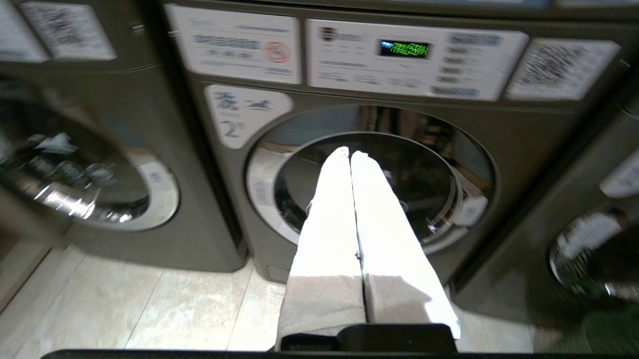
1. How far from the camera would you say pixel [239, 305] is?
43.3 inches.
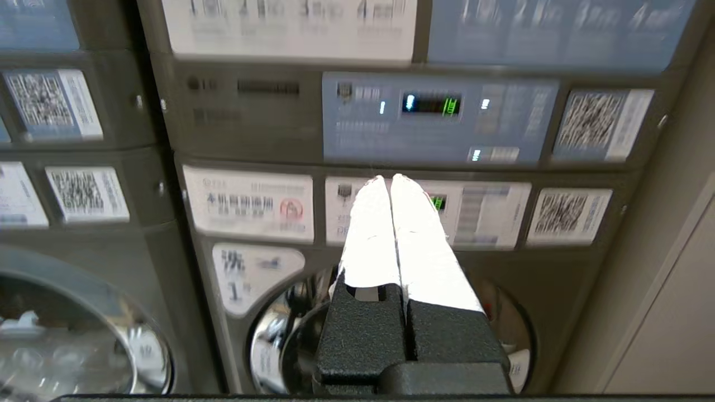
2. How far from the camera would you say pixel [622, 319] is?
24.1 inches.
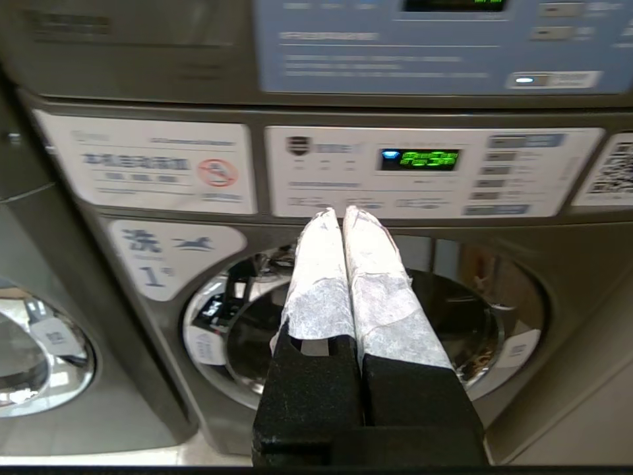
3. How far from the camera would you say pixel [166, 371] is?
32.7 inches.
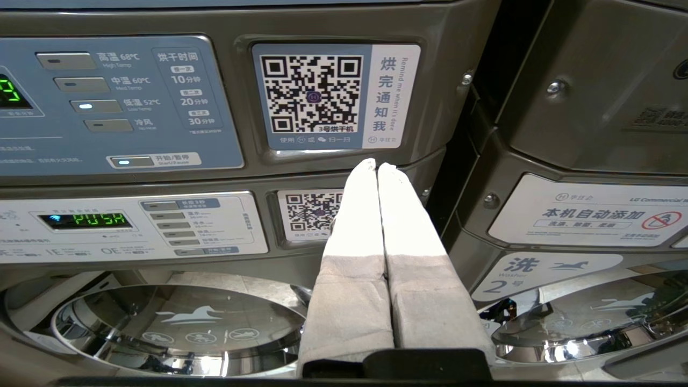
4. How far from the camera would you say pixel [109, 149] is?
9.7 inches.
